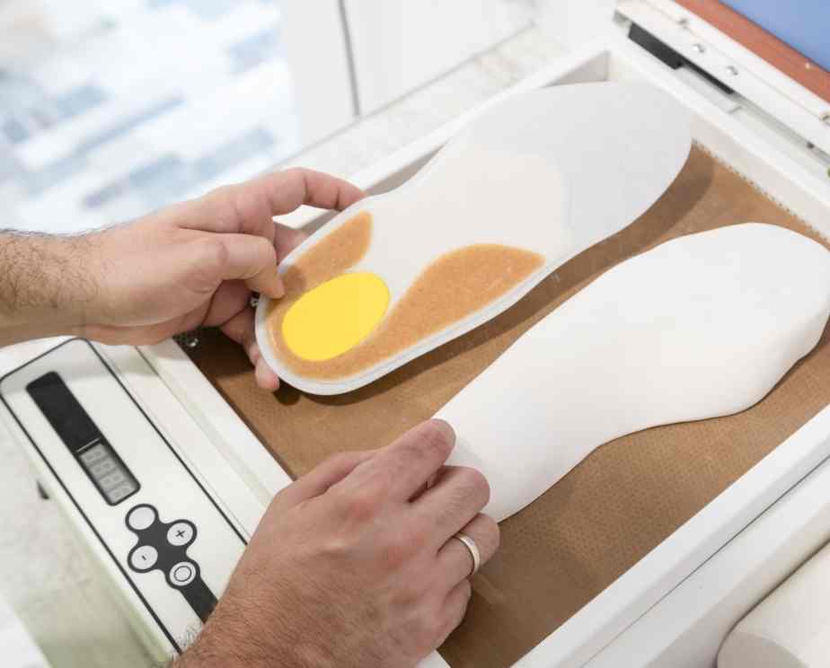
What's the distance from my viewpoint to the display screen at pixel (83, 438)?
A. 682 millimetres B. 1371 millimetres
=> A
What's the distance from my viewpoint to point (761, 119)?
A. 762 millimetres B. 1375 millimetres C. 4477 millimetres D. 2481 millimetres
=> A
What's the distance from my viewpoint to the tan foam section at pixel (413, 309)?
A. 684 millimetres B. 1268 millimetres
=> A
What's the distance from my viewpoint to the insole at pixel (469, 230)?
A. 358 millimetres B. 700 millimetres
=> B
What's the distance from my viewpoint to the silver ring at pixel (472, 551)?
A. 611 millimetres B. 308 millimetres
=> A
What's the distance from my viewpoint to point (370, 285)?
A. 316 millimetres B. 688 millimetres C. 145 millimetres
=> B
